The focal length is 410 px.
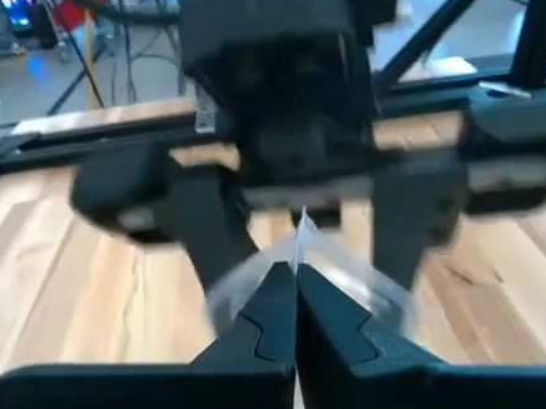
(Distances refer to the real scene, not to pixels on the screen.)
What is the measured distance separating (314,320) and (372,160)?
8.5 cm

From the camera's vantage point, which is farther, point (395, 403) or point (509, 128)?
point (509, 128)

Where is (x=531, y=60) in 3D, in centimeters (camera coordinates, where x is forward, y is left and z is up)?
(52.0, -32.3, 18.0)

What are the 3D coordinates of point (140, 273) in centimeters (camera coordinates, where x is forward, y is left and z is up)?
(36.8, 12.2, -6.3)

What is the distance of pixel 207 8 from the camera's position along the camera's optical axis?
0.389ft

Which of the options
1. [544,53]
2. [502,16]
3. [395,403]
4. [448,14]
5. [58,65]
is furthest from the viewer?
[58,65]

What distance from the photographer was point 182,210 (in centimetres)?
15.4

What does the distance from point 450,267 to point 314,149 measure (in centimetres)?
24.8

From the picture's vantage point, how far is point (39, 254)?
1.320 ft

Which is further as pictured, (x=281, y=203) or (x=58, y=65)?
(x=58, y=65)

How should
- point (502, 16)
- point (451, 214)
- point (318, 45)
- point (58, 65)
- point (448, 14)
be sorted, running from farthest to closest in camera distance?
1. point (58, 65)
2. point (502, 16)
3. point (448, 14)
4. point (451, 214)
5. point (318, 45)

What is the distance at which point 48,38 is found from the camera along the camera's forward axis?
11.814 ft

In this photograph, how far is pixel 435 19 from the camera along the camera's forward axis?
488mm

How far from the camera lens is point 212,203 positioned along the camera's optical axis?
0.15 meters

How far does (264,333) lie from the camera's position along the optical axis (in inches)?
2.62

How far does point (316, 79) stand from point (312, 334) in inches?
3.26

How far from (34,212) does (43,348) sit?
0.21 meters

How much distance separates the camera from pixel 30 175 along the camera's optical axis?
1.741ft

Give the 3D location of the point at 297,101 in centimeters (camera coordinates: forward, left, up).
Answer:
(13.9, -0.8, 3.5)

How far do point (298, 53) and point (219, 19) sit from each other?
2.5cm

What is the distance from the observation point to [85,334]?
1.042 ft

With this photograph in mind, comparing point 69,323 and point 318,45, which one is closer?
point 318,45

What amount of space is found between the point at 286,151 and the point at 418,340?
210 mm
